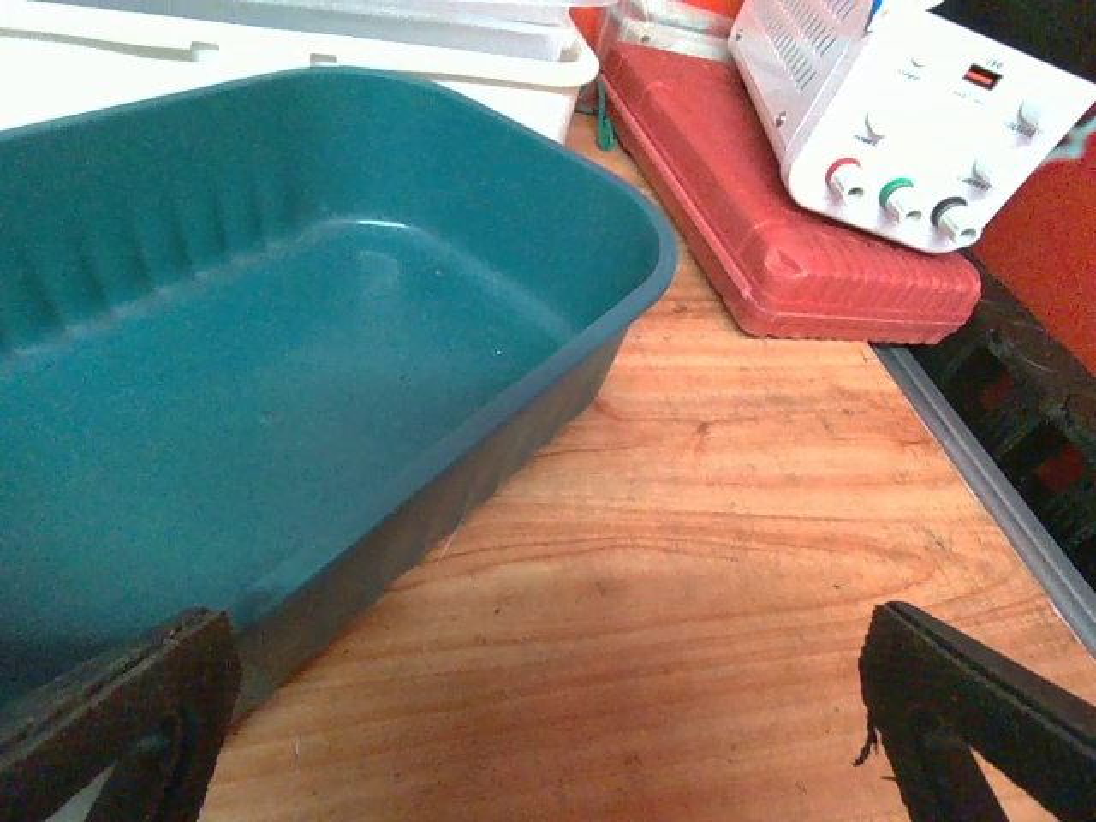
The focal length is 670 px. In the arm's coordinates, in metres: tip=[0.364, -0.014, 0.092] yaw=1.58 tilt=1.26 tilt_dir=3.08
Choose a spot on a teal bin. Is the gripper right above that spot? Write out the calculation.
Teal bin: pixel (310, 300)
Where the gripper would land: (482, 795)
Offset right in the picture ≈ -0.078 m
Offset up in the picture ≈ 0.160 m
Picture right, in the arm's axes = (cos(yaw), sin(yaw)) = (cos(1.58), sin(1.58)) = (-0.009, 1.000)
Picture up, in the arm's axes = (-sin(yaw), cos(yaw)) = (-1.000, -0.009)
Move = offset right × picture right + offset up × picture up = -0.078 × (-0.009, 1.000) + 0.160 × (-1.000, -0.009) = (-0.159, -0.079) m
Goal = tip + move = (0.364, -0.014) + (-0.159, -0.079) = (0.205, -0.093) m
Length of the move = √((-0.159)² + (-0.079)²) = 0.178 m
Lined up (within 0.02 m)? 0.178 ≥ 0.02, so no
